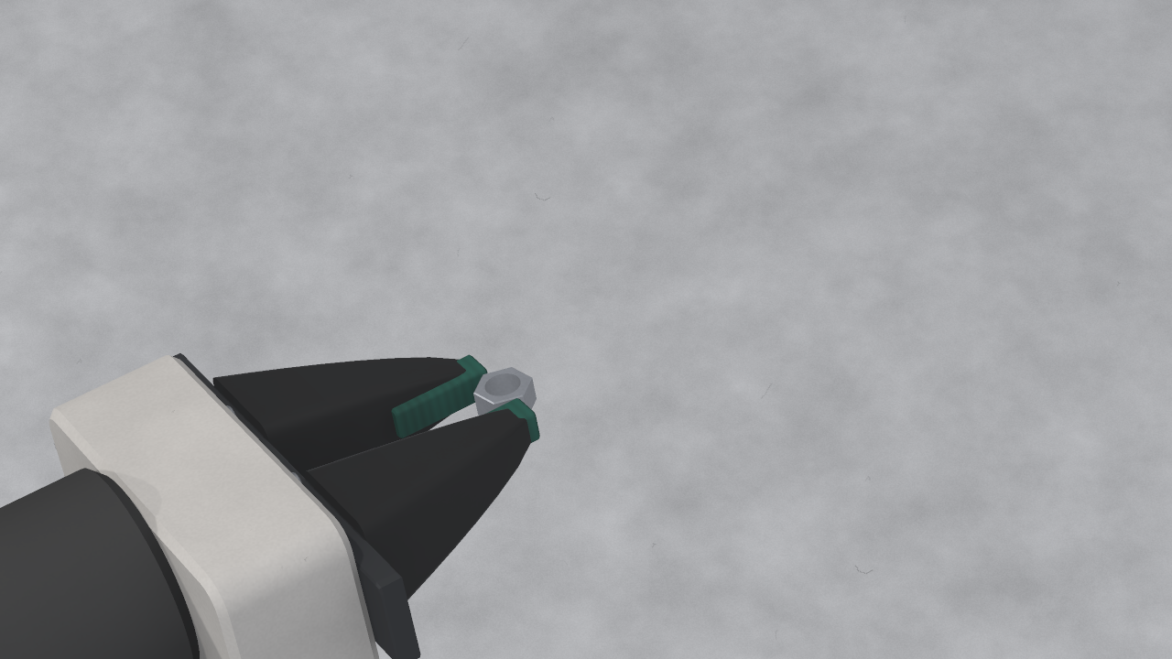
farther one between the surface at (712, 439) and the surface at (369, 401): the surface at (712, 439)
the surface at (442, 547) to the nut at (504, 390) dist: 0.05 meters
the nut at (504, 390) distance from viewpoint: 0.92 meters
